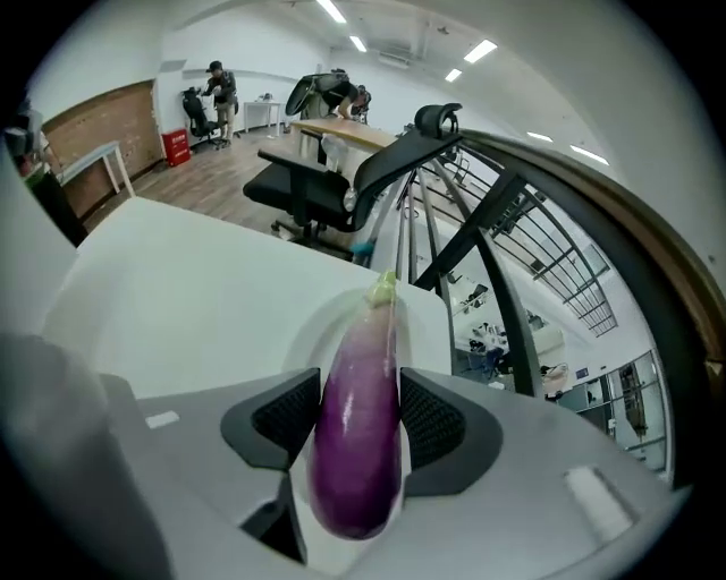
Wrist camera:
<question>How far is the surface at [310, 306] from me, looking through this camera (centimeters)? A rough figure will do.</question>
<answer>15cm</answer>
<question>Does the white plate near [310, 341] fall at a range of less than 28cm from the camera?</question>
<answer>yes</answer>
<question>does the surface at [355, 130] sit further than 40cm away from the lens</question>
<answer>yes</answer>
